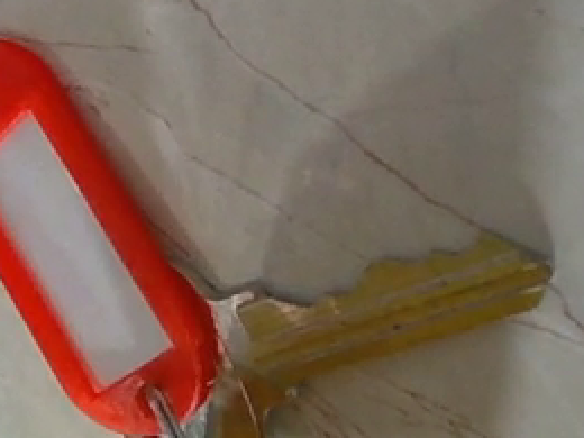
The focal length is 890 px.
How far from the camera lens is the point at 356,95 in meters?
0.078

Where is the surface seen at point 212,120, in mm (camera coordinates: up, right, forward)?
(10, -8, 86)

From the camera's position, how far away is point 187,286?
94 mm

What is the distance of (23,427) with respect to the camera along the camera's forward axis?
0.116 m

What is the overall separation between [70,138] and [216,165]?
18mm

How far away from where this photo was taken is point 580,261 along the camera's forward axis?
7.4 cm

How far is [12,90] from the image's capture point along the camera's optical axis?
9.4 cm

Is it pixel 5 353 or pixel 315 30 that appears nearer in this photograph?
pixel 315 30

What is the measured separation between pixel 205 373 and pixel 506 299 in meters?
0.034

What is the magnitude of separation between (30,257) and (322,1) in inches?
1.82

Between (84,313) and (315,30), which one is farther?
(84,313)

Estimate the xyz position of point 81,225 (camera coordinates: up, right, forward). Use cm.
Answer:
(-0.1, -2.3, 9.5)

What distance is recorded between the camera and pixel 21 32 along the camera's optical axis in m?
0.094

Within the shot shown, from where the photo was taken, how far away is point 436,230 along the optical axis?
0.079 meters

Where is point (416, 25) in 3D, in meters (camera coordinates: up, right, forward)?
(0.016, 0.010, 0.074)

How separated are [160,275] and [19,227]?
0.019 meters

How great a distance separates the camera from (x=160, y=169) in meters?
0.091

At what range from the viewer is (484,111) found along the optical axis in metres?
0.074

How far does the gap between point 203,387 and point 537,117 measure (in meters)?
0.045

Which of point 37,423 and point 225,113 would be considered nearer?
point 225,113

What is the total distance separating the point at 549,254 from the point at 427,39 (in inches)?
0.80
